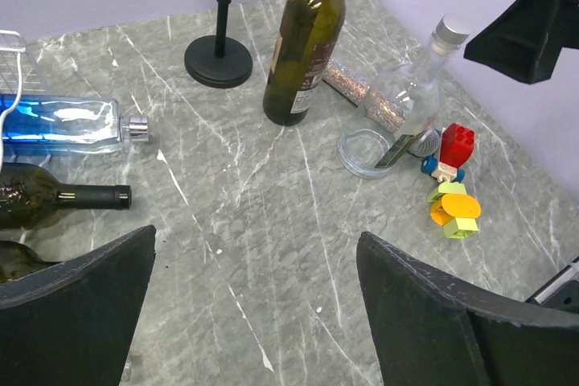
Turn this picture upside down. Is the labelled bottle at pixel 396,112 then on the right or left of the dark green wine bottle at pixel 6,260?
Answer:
Left.
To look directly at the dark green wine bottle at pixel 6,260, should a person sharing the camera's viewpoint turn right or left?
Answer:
Left.
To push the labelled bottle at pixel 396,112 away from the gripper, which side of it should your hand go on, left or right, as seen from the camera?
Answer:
Left.
